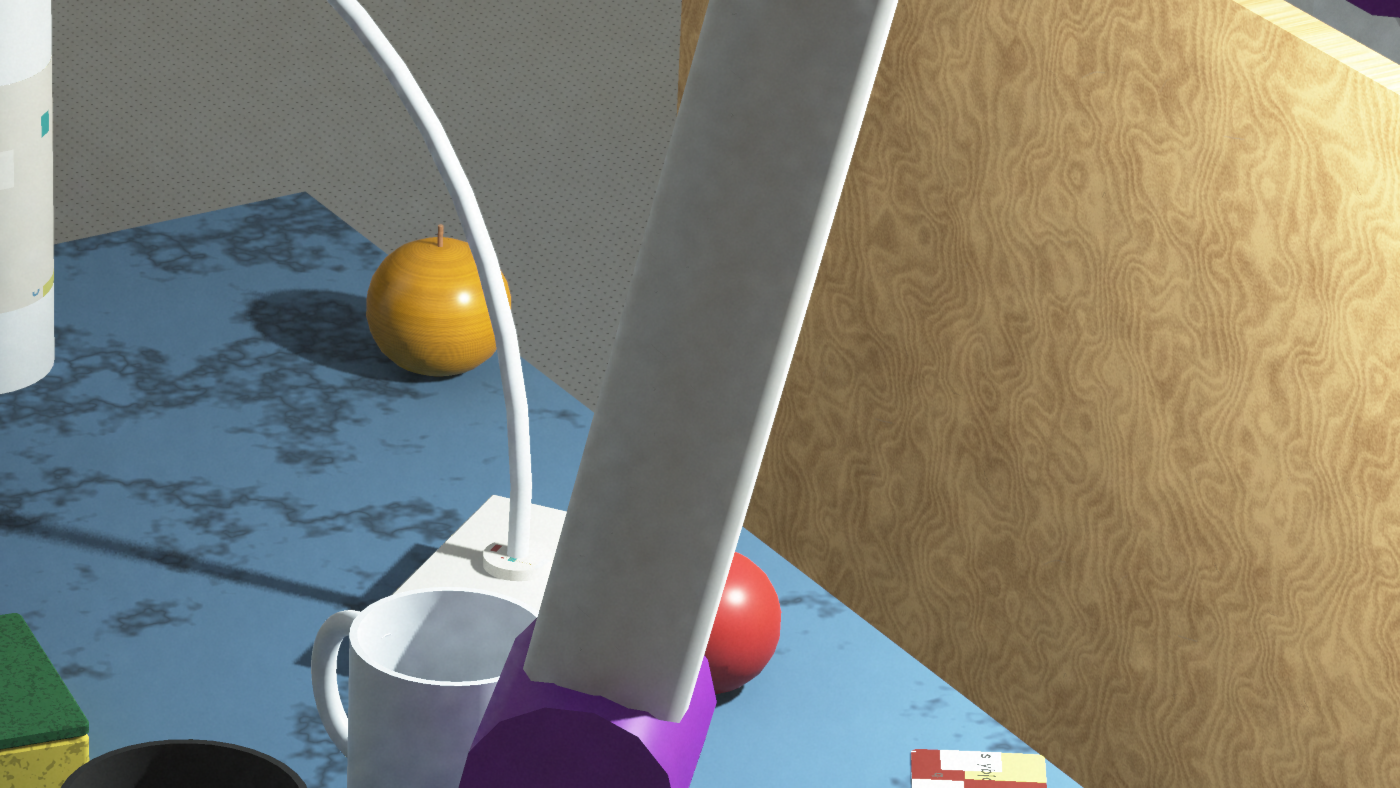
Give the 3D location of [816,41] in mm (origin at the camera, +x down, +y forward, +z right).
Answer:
(-115, 1829, 38)

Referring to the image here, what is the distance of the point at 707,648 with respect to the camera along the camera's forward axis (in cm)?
226.8

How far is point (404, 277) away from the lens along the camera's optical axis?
252.5 cm

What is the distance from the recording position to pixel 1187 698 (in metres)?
2.568

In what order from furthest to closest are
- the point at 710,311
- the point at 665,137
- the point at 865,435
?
the point at 665,137, the point at 865,435, the point at 710,311

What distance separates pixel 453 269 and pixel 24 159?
0.199 metres

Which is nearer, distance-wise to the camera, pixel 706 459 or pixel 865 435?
pixel 706 459

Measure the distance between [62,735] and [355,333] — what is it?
43.6 cm

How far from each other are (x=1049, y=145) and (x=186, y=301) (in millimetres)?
408

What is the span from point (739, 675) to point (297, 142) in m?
2.633

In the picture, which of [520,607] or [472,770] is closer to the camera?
[472,770]

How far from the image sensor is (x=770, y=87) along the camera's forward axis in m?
1.838

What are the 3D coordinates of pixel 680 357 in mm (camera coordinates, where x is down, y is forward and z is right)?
(-12, 1887, -7)

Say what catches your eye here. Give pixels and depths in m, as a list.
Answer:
- mug (414, 681): 2.107 m

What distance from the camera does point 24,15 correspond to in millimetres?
2450

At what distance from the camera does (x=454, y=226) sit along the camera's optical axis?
15.499 ft

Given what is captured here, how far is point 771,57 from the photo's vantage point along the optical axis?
72.17 inches

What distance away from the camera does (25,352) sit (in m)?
2.520
